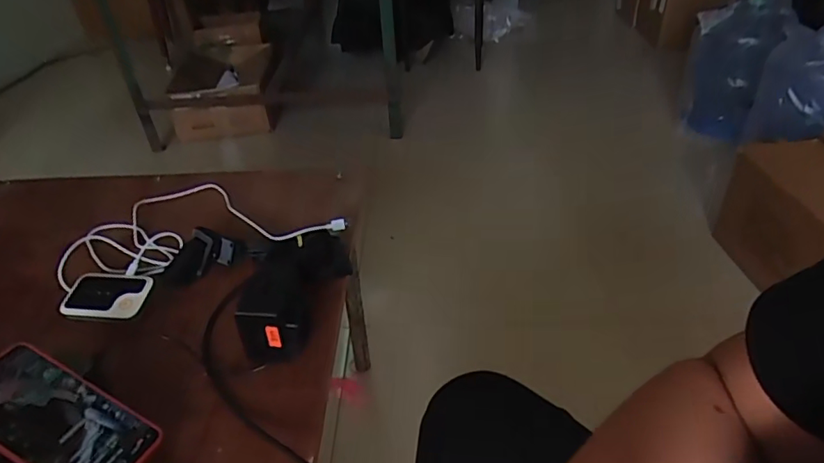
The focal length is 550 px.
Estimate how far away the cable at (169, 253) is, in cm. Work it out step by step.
Edges: (58, 283), (344, 218)
Actual size ~ 38.7 cm
Size in pixels = sqrt((344 - 58)**2 + (283 - 218)**2) = 293 px
Distance = focal length * actual size / size in pixels = 550 * 38.7 / 293 = 72.6 cm
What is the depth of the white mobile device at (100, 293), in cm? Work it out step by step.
Edges: (65, 295), (147, 298)
Actual size ~ 9.1 cm
Size in pixels = sqrt((147 - 65)**2 + (298 - 295)**2) = 82 px
Distance = focal length * actual size / size in pixels = 550 * 9.1 / 82 = 61.0 cm
